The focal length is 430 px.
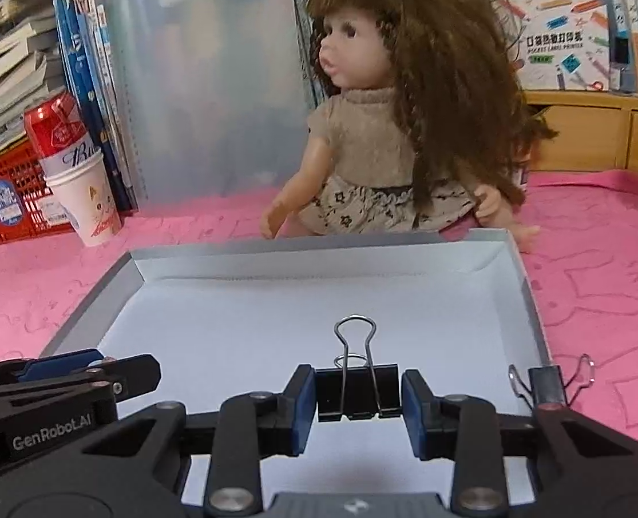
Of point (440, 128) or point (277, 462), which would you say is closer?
point (277, 462)

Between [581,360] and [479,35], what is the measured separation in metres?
0.212

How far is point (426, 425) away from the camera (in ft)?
0.297

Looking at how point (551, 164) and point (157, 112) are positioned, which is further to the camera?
point (157, 112)

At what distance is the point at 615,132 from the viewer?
1.093ft

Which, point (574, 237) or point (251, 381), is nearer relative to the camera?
point (251, 381)

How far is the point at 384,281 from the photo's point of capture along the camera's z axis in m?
0.289

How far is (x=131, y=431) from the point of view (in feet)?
0.256

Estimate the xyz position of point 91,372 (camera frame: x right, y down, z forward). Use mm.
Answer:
(-95, 45, 154)

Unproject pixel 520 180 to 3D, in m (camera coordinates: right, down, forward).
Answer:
(0.161, -0.065, 0.313)

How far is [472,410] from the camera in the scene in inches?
3.34

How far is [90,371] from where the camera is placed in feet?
0.513

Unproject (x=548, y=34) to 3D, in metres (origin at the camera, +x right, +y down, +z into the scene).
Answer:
(0.208, -0.214, 0.316)

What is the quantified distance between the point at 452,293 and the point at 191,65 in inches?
13.90

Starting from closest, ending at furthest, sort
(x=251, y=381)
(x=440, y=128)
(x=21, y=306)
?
(x=251, y=381), (x=440, y=128), (x=21, y=306)

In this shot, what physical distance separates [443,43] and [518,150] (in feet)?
0.354

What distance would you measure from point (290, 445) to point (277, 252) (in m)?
0.221

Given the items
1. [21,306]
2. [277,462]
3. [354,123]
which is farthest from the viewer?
[21,306]

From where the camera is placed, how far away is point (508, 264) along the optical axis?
24.9 centimetres

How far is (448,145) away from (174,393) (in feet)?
0.805

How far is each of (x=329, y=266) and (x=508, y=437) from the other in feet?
0.742

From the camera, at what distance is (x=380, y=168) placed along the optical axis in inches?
12.92

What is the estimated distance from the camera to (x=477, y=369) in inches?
8.32
